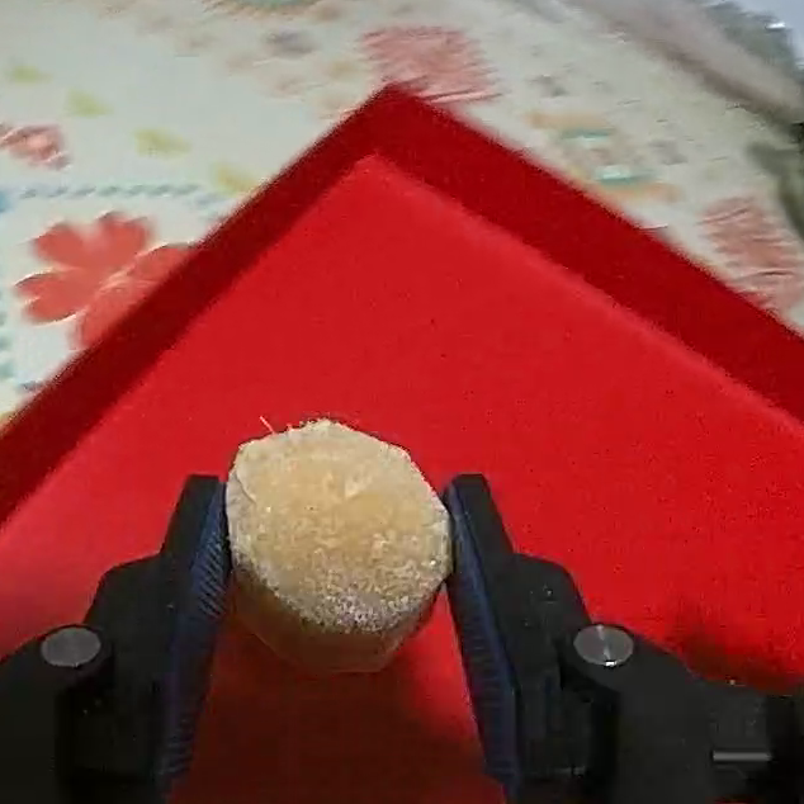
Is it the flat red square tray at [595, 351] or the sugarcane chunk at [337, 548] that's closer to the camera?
The sugarcane chunk.

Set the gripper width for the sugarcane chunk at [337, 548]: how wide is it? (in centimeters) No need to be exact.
3 cm.

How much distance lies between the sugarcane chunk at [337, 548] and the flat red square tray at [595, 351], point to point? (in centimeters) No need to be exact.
17 cm.

